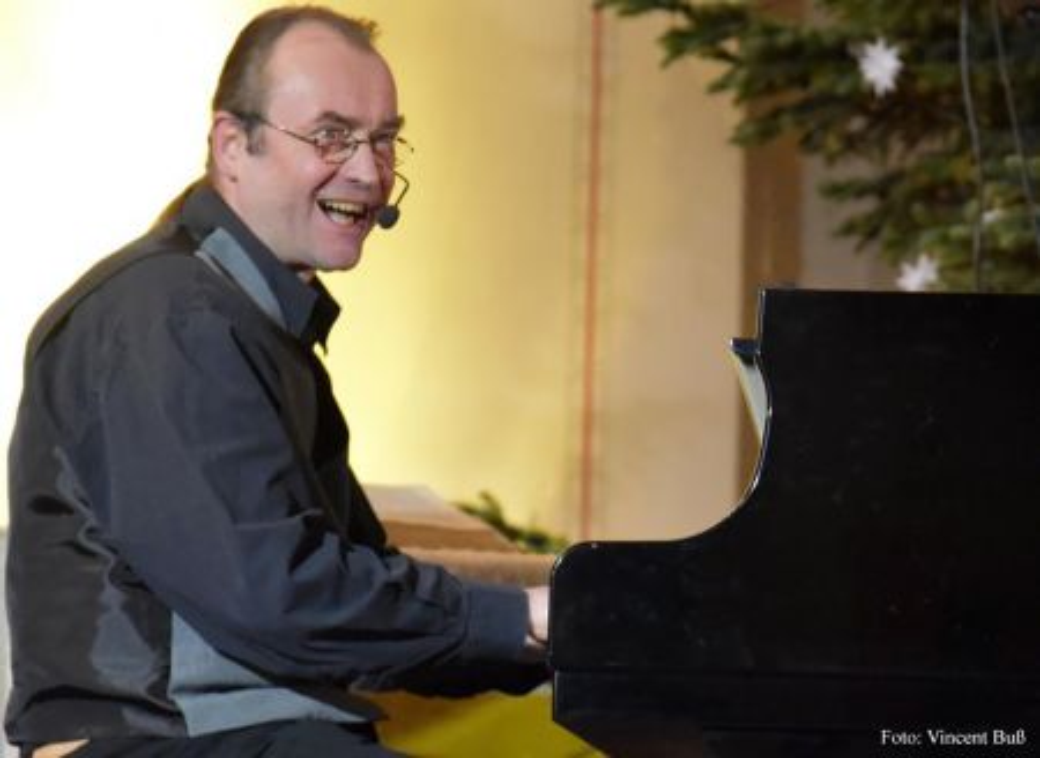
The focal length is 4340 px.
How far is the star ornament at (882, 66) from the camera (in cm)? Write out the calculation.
Endpoints: (868, 42), (889, 92)
True size ≈ 9.6 cm
Size in the image = √((889 - 868)² + (92 - 42)²) = 54 px
Distance from the camera = focal length · true size / size in the image = 4340 · 9.6 / 54 = 771.6 cm
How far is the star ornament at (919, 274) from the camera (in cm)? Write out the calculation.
Endpoints: (897, 277), (938, 277)
True size ≈ 7.3 cm
Size in the image = 938 - 897 = 41 px
Distance from the camera = focal length · true size / size in the image = 4340 · 7.3 / 41 = 772.7 cm
